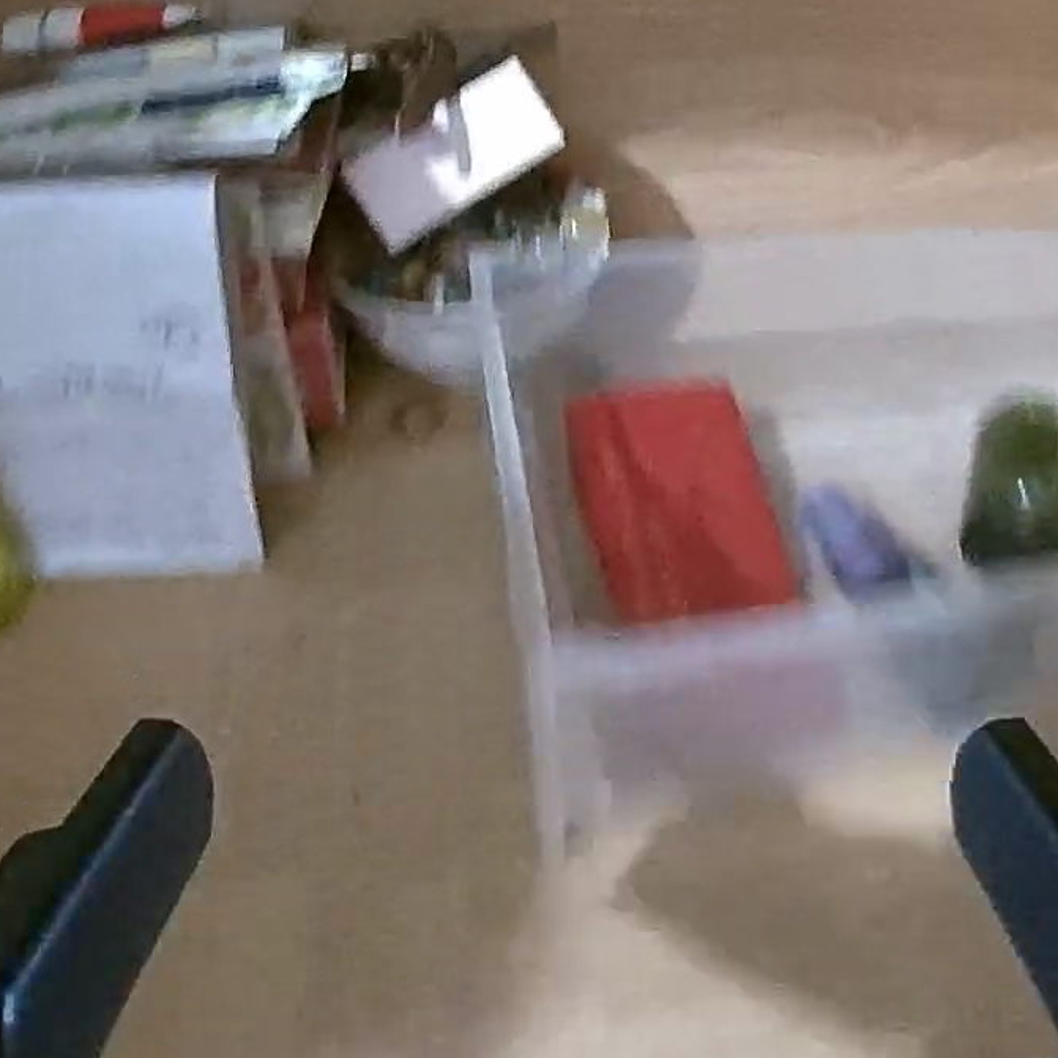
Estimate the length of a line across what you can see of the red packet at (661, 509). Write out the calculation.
Actual size: about 6.1 cm
Edges: (583, 537), (766, 473)
Size in pixels = sqrt((766 - 583)^2 + (537 - 473)^2) = 194 px
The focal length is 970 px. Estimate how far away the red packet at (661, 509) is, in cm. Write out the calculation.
Distance = focal length * actual size / size in pixels = 970 * 6.1 / 194 = 30.5 cm
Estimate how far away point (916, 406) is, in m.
0.364
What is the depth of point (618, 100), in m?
0.393
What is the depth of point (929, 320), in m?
0.339
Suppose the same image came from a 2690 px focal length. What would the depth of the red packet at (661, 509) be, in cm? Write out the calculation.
Distance = focal length * actual size / size in pixels = 2690 * 6.1 / 194 = 84.6 cm
